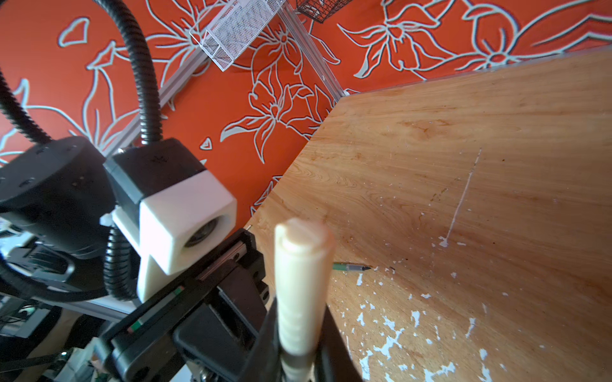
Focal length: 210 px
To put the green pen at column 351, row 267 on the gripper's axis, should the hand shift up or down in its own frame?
Down.
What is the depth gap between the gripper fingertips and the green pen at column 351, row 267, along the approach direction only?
Approx. 22 centimetres.
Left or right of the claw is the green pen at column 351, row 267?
Right.
